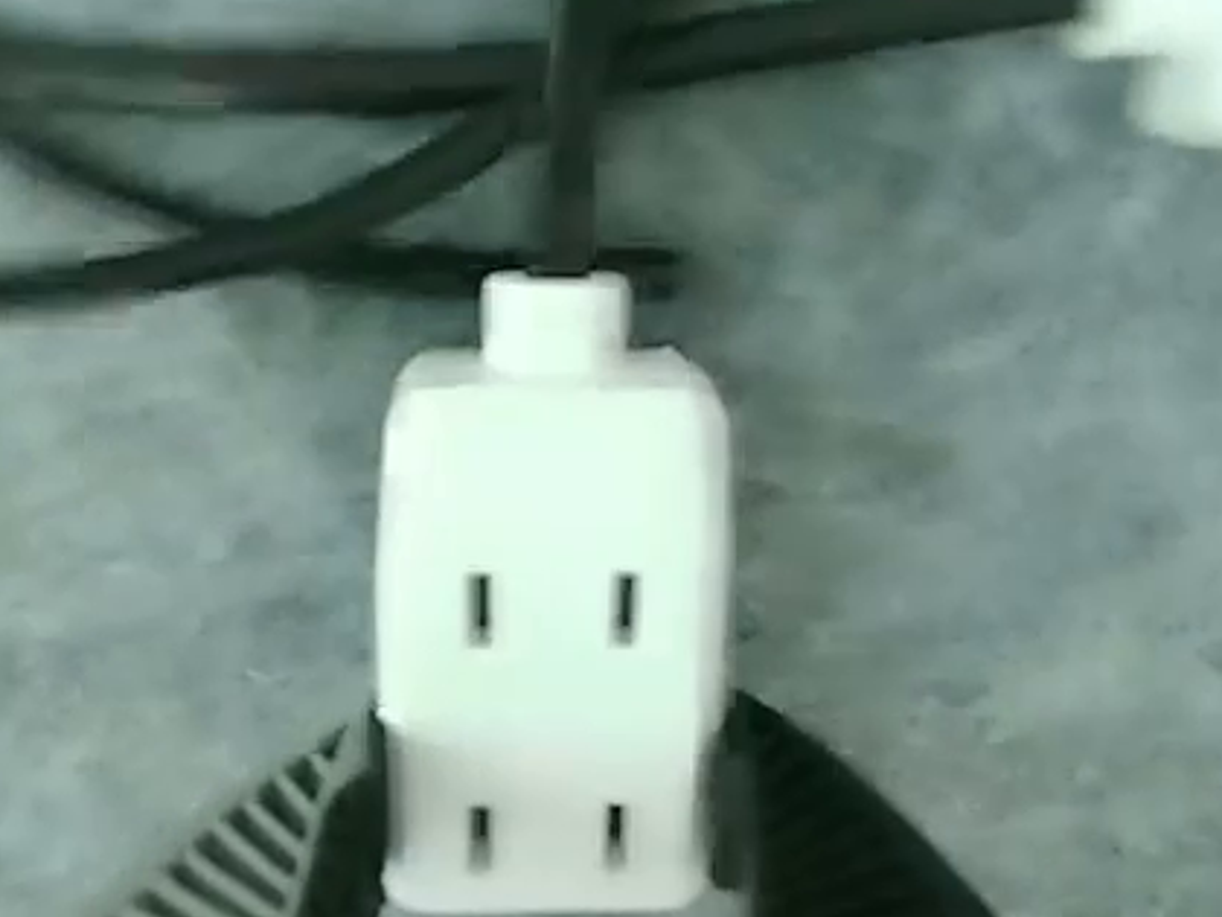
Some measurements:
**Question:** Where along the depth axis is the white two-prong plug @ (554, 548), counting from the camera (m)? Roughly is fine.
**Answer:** 0.10 metres

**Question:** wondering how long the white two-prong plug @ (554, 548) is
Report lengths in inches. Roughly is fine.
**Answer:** 2 inches

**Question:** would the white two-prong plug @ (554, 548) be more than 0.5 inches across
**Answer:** yes

